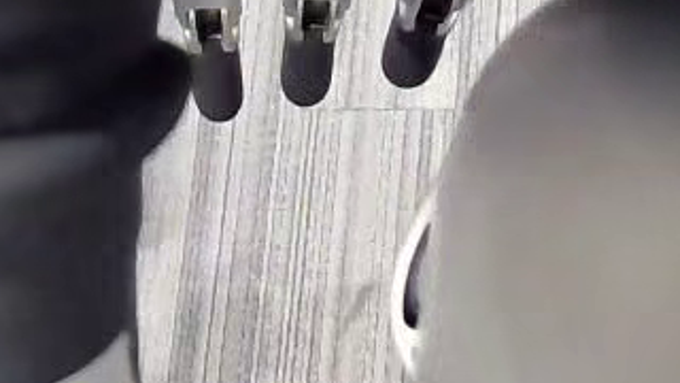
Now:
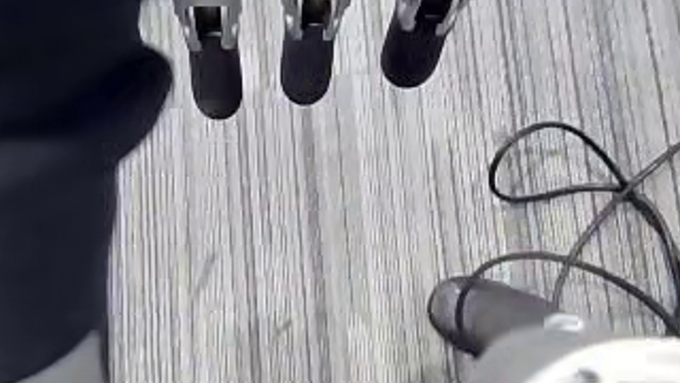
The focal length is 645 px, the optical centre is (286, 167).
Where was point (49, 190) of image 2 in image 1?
on the gripper
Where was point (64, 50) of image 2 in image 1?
on the gripper
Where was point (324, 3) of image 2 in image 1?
on the gripper
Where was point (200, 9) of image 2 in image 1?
on the gripper
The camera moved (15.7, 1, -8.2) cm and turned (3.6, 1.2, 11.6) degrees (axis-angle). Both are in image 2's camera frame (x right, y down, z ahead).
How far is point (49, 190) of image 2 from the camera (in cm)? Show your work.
In image 1: it moves with the camera, so can't triangulate
Depth by eye ≈ 6.0 cm
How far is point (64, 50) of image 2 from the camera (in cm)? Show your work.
In image 1: it moves with the camera, so can't triangulate
Depth by eye ≈ 5.5 cm
